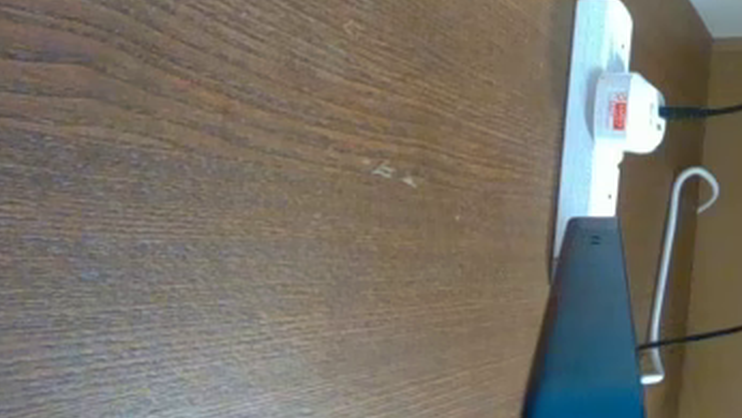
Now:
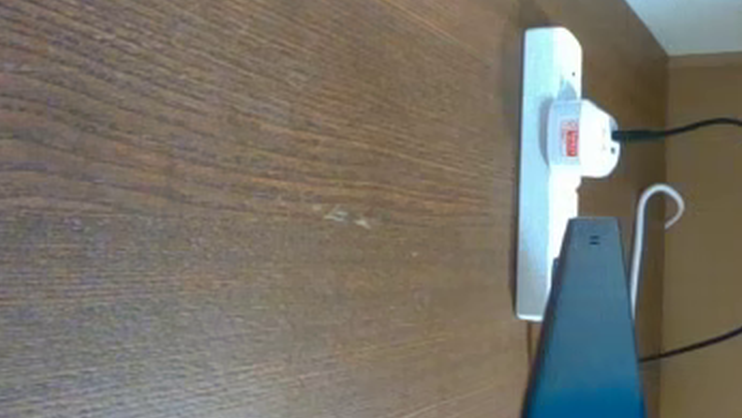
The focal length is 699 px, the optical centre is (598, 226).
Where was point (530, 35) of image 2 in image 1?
[582, 3]
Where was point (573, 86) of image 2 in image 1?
[622, 59]
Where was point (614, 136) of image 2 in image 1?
[661, 112]
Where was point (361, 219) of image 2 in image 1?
[408, 177]
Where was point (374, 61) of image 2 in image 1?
[430, 16]
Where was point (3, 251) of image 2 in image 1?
[61, 179]
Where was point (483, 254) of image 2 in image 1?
[523, 222]
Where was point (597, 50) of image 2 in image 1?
[645, 24]
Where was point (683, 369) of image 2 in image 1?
[711, 354]
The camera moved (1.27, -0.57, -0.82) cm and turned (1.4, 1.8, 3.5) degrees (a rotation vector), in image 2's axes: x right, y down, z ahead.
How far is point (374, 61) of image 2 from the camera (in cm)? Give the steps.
Same point in image 1: (430, 16)
Lens distortion: small
Corrected for the turn = (430, 16) rotated by (-1.4, -1.8, -3.5) degrees = (396, 44)
Parallax in x = 396 − 374 = 22 px
Pixels from centre = 396 − 598 = -202 px
Depth = (focal length × move right − pixels from centre × move ahead) / parallax = (699 × 1.27 − (-202) × (-0.82)) / 22 = (887.73 − 165.64) / 22 = 722.09 / 22 = 32.8 cm
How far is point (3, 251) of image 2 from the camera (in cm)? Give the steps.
Same point in image 1: (61, 179)
Lens distortion: too large to triangulate
Depth by eye ≈ 17.9 cm
